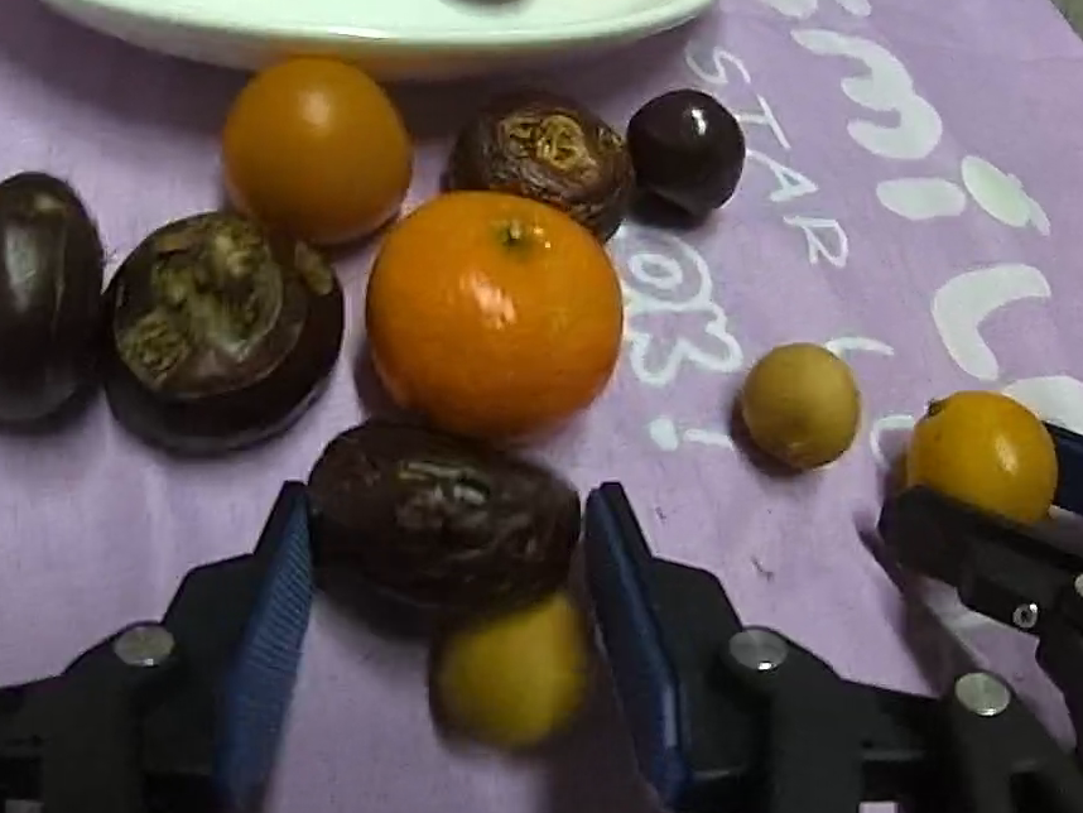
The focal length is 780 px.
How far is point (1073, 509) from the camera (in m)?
0.134
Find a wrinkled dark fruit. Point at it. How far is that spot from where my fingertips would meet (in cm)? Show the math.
Where the fingertips would meet: at (447, 505), depth: about 13.1 cm
Wrinkled dark fruit: at (442, 515), depth: about 10.1 cm
Forward = object depth - fingertip depth = 10.1 - 13.1 = -3.0 cm
Right of the fingertips: about -0.1 cm
Down from the fingertips: about -0.7 cm
Total distance = sqrt(forward^2 + right^2 + down^2) = sqrt((-3.0)^2 + (-0.1)^2 + (-0.7)^2) = 3.1 cm
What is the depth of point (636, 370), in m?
0.157
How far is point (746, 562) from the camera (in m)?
0.137
